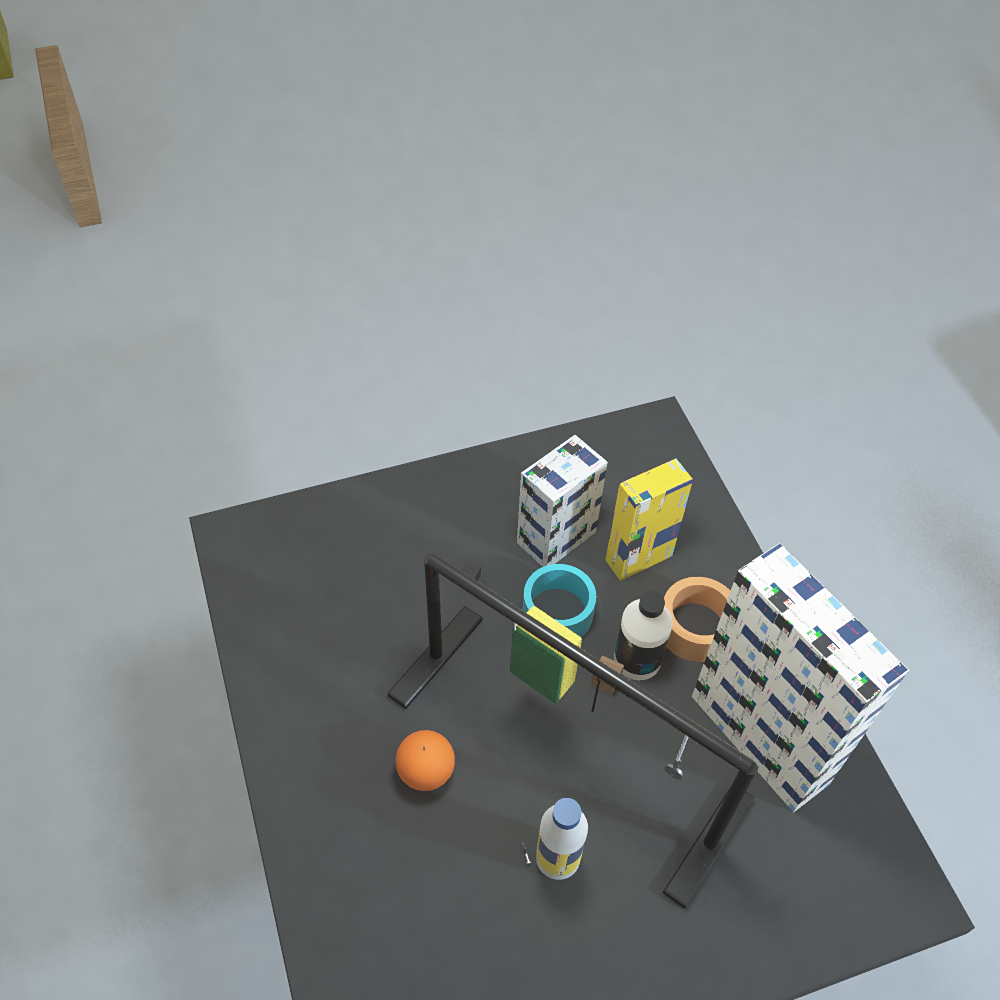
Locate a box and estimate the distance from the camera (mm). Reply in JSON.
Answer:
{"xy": [647, 518], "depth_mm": 1413}

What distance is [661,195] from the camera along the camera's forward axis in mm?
3100

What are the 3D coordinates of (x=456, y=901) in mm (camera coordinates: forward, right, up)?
(1259, -49, -456)

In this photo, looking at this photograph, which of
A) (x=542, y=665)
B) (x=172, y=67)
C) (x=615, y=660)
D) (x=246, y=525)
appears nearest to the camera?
(x=542, y=665)

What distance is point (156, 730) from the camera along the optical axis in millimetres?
2133

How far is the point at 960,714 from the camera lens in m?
2.191

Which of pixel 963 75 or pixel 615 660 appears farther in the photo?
pixel 963 75

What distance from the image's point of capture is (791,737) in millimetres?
1245

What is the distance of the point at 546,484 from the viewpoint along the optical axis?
4.609 feet

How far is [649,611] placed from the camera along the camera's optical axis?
1.320 m

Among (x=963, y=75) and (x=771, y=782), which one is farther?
(x=963, y=75)

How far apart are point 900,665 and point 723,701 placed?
0.282 meters

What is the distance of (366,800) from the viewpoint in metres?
1.326

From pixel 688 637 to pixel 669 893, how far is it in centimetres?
31.5

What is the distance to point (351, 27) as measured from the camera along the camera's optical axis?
3552 millimetres

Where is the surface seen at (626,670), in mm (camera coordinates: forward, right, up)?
(1417, 162, -218)

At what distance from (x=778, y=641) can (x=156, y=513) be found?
5.386 feet

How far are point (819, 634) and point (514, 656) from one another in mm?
348
